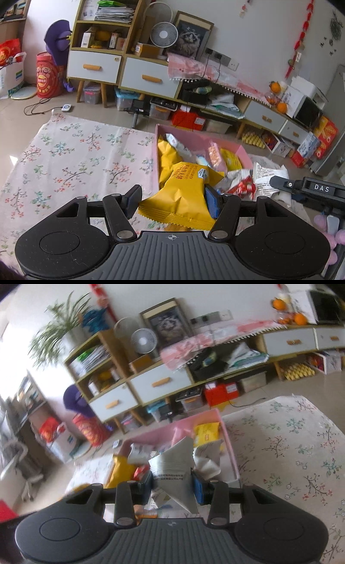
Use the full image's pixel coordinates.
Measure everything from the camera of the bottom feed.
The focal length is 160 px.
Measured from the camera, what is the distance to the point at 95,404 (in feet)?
3.52

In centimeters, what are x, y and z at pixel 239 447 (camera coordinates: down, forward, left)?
(2.1, 28.3, -12.4)

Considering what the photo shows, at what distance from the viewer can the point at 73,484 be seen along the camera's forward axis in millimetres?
446

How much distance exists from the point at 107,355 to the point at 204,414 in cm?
84.1

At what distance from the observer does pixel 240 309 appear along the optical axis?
2.656ft

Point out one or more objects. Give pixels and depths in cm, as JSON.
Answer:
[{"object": "pink box", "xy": [228, 439], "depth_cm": 24.8}, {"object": "tablecloth", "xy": [291, 445], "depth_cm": 22.6}]

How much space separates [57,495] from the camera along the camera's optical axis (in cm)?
107.9

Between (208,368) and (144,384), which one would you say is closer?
(208,368)

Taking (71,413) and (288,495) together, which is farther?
(71,413)

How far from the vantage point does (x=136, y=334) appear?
872 millimetres

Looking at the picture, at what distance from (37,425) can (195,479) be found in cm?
191.9

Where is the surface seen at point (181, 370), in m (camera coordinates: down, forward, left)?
(-0.400, 0.907, -0.052)

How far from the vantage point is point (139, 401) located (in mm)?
1051

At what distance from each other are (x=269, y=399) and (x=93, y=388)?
1.20 m

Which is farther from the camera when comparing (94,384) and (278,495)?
(94,384)

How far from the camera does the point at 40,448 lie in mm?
1552

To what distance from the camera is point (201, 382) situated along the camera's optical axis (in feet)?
3.12

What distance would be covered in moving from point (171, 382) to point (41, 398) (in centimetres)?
154.4
